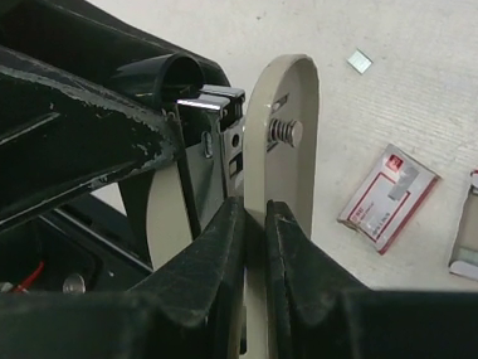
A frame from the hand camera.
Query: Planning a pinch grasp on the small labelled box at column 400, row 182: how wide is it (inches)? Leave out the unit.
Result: 1.6
